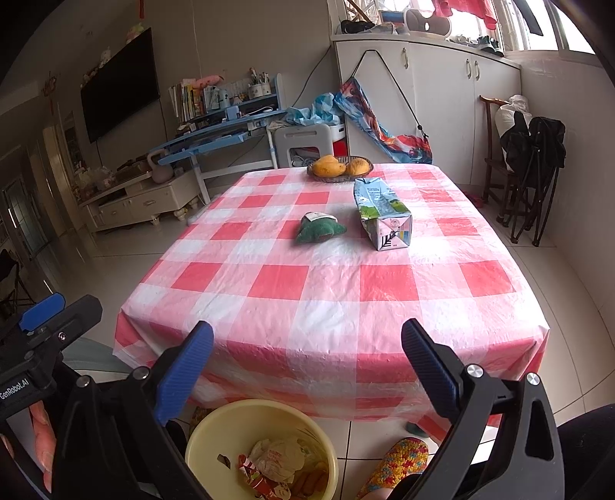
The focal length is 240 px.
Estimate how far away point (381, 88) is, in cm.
97.9
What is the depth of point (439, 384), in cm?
6.7
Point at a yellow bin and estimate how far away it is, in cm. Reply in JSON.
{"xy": [231, 423], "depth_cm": 30.9}
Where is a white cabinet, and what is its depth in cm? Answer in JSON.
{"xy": [442, 96], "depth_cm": 92.7}
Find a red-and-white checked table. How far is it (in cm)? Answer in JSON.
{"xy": [308, 277], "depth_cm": 25.0}
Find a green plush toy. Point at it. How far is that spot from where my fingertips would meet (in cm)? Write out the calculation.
Where the fingertips would meet: pixel (309, 323), depth ≈ 12.9 cm
Green plush toy: pixel (319, 229), depth ≈ 28.1 cm
Ahead = object depth − fingertip depth = 28.1 − 12.9 = 15.2 cm
Right of the fingertips ≈ 1.3 cm
Down from the fingertips ≈ -7.1 cm
Straight-line distance = √(ahead² + right² + down²) = √(15.2² + 1.3² + (-7.1)²) = 16.8 cm
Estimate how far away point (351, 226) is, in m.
0.322
